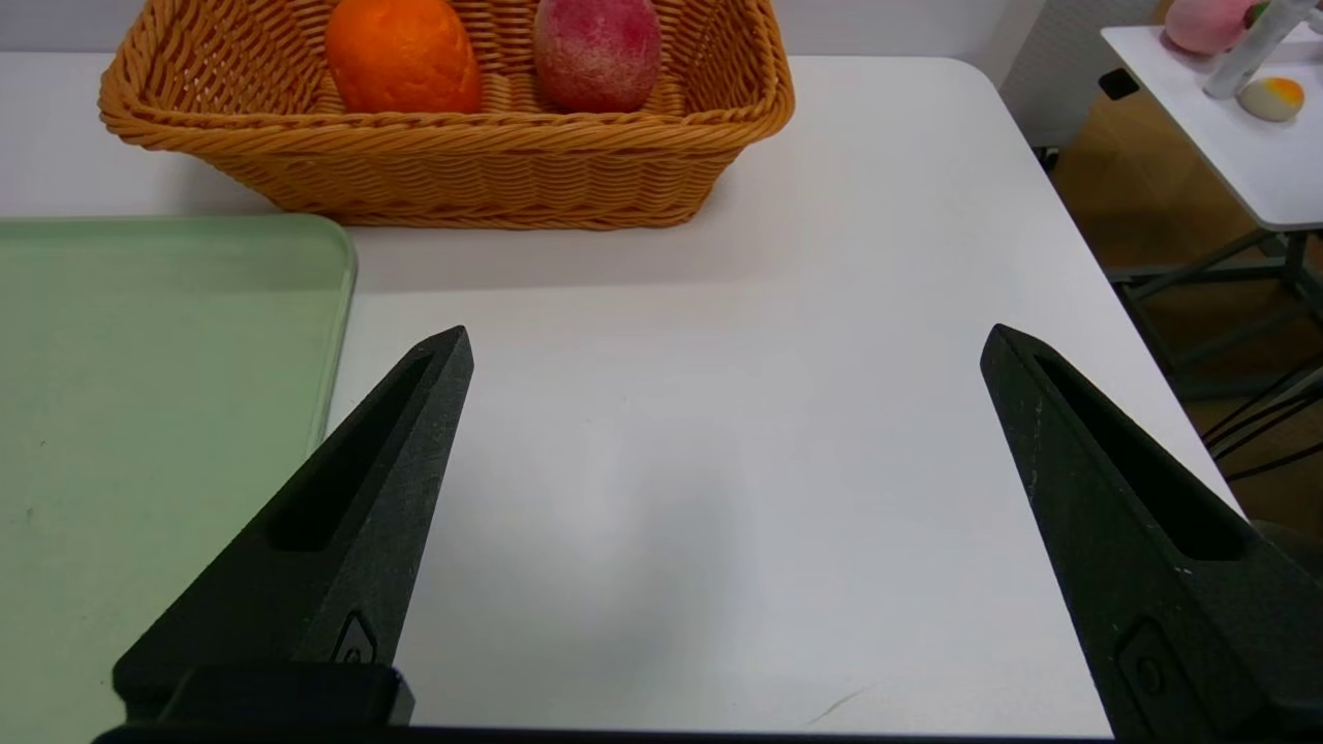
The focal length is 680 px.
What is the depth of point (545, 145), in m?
0.282
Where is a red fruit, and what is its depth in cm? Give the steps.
Location: (594, 34)
Edge pixels: (534, 56), (660, 56)
Span in the image = 660 - 534 = 126 px
True span ~ 6.9 cm
Depth = focal length * true span / span in the image = 680 * 6.9 / 126 = 37.2 cm
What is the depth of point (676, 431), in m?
0.304
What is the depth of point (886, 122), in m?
0.449
